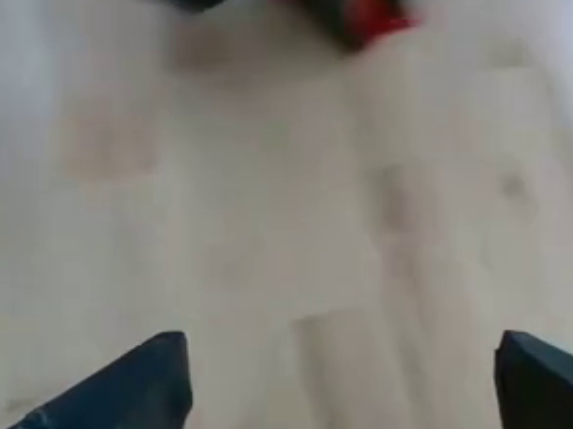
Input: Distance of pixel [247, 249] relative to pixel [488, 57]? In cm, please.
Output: They're about 17.8 centimeters apart.
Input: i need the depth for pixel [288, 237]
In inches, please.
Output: About 11.6 inches.
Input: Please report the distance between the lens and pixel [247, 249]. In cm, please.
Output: Roughly 28.8 centimeters from the viewpoint.
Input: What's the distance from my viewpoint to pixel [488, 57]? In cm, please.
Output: 35.4 centimeters from the camera.
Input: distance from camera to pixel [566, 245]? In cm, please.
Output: 31.9 centimeters or so.
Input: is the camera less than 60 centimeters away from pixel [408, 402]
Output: yes
